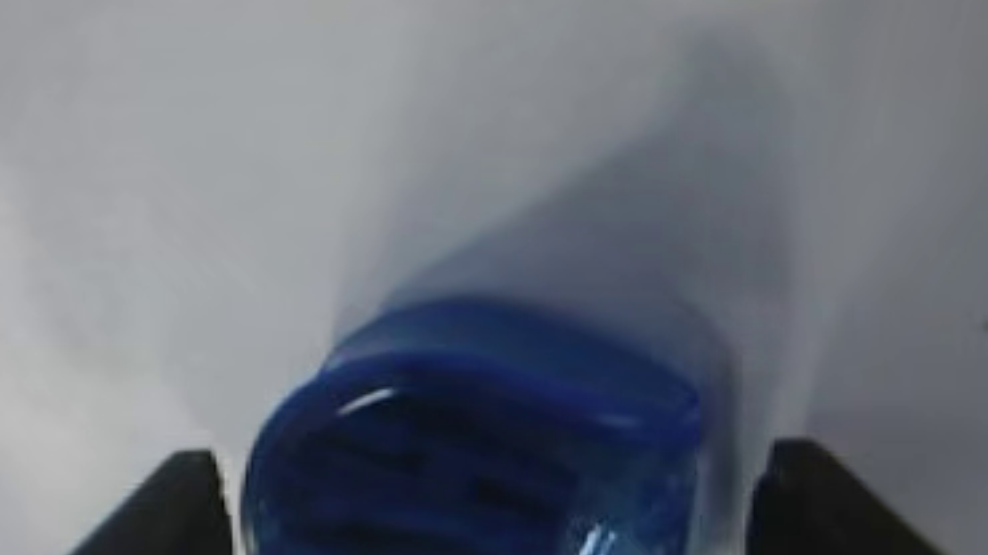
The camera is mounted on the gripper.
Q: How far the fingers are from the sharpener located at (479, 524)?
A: Approximately 6mm
